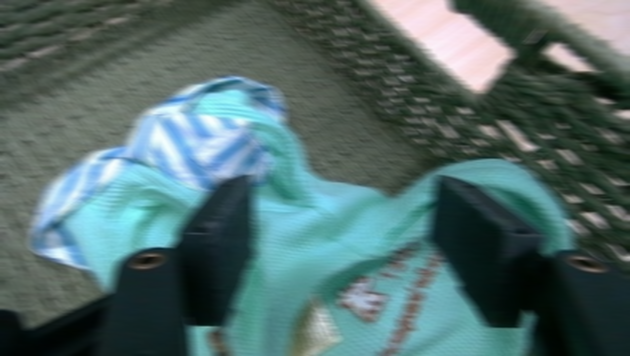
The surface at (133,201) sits 17 cm from the camera.
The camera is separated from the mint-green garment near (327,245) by 16 cm.
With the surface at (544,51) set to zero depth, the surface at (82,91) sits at 12 cm.
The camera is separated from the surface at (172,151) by 17 cm.
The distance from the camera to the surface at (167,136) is 17 cm.
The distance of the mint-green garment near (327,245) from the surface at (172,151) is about 9 cm.
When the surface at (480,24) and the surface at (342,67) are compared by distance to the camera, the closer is the surface at (480,24).
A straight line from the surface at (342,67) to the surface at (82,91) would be 18 cm long.
